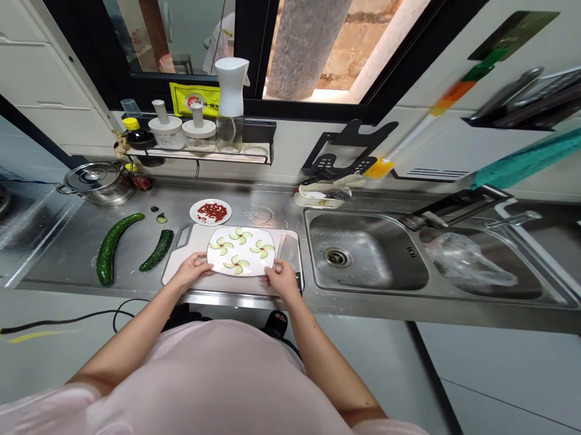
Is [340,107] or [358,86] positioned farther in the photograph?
[358,86]

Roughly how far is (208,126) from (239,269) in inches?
18.31

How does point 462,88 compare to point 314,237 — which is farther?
point 314,237

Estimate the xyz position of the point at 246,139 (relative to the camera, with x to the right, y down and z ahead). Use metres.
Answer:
(-0.118, -0.286, 0.512)

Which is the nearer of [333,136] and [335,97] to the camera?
[333,136]

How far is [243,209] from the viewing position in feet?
2.330

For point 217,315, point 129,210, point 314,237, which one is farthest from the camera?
point 217,315

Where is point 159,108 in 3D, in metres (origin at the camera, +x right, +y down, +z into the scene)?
(-0.264, -0.303, 0.329)

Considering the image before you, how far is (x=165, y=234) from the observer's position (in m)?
0.508

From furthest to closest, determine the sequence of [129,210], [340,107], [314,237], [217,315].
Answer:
[217,315]
[314,237]
[129,210]
[340,107]

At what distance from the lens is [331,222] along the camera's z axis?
0.978 metres

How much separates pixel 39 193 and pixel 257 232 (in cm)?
84.1

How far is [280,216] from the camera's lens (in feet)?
2.358

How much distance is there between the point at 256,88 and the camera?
42.3 centimetres

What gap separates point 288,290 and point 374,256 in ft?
2.009

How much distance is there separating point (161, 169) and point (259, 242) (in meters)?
0.496

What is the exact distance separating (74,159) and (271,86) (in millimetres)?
723

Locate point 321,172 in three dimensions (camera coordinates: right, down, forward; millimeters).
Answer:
(82, -181, 626)

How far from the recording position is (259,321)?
1.183 m

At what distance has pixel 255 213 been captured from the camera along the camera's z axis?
69.7 cm

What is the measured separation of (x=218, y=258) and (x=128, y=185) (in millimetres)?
497

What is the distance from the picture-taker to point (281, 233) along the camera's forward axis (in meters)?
0.653

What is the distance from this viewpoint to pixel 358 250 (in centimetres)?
95.0
